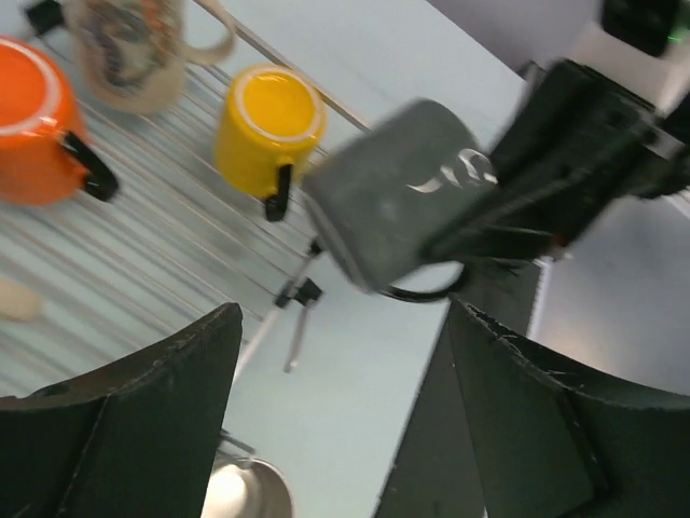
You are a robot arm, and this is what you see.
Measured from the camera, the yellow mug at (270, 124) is 13.0 in away.
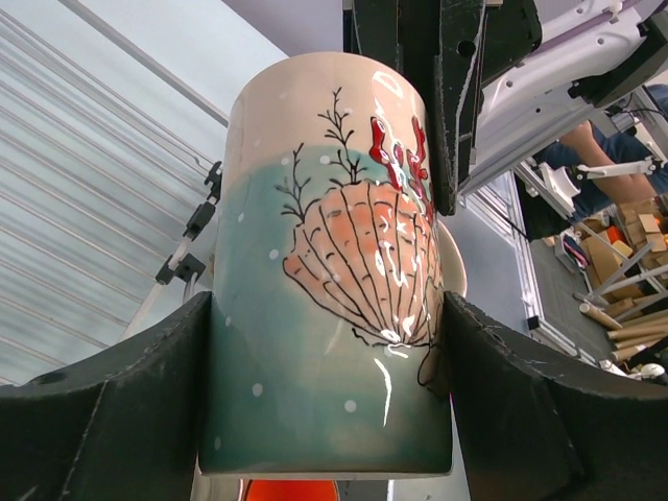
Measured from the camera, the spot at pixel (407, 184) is 5.1 in away.
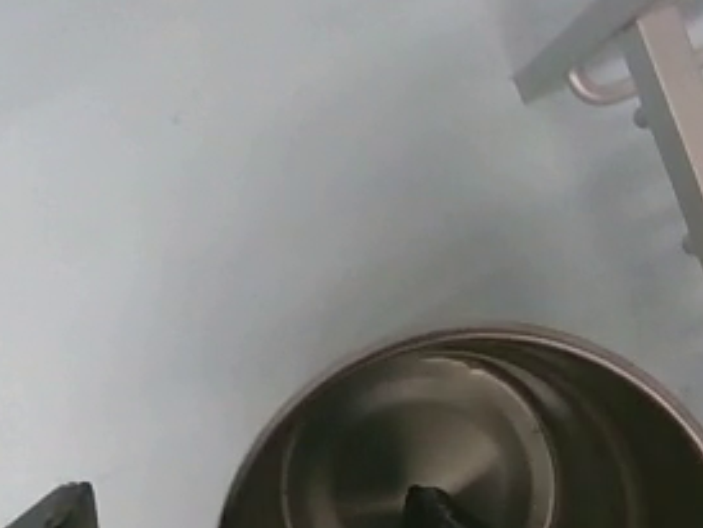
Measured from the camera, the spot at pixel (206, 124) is 9.0 in away.
